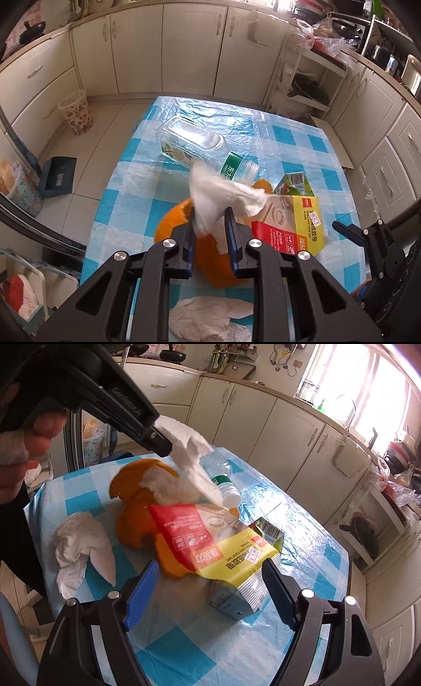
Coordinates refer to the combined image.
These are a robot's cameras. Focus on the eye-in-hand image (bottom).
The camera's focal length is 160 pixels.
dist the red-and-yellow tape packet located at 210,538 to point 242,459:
115.3 centimeters
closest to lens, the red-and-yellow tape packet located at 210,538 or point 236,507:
the red-and-yellow tape packet located at 210,538
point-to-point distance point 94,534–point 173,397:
137.5 centimeters
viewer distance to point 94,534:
15.0 centimeters
